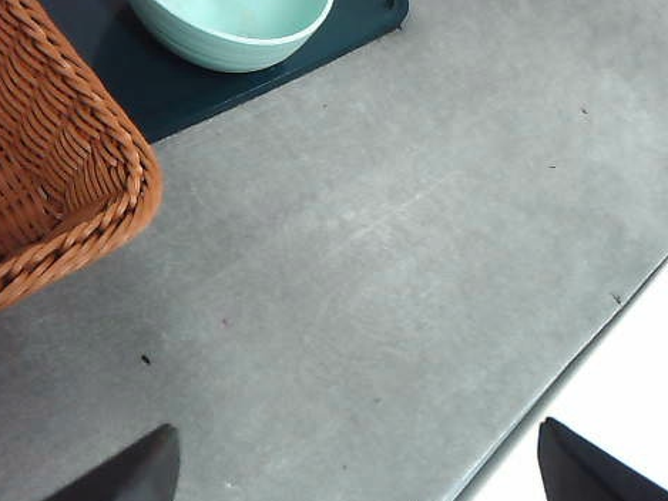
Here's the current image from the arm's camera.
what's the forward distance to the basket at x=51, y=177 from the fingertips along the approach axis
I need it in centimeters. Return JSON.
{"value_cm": 19.7}
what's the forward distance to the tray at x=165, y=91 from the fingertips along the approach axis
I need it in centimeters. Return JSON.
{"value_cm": 27.3}
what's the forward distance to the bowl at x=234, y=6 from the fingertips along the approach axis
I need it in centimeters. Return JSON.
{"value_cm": 33.8}
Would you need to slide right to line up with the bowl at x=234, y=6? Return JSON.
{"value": false}
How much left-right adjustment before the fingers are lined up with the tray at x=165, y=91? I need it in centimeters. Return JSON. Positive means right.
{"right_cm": -11.0}
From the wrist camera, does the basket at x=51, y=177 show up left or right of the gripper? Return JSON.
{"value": "left"}
